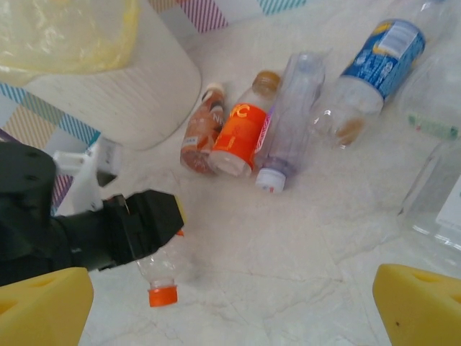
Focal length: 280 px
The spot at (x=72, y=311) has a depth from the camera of 0.083 m.
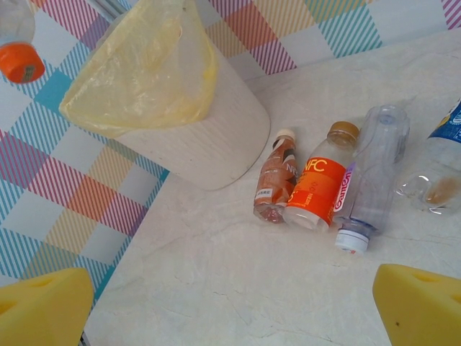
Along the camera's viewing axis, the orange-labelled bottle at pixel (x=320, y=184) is 0.340 m out.
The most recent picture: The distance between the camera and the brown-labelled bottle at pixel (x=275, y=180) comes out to 0.395 m.
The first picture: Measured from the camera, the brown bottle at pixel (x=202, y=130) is 0.390 m away.
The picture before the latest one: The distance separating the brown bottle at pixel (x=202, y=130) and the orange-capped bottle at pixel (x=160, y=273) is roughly 0.191 m.
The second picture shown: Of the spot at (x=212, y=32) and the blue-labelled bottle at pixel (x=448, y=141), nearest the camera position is the blue-labelled bottle at pixel (x=448, y=141).
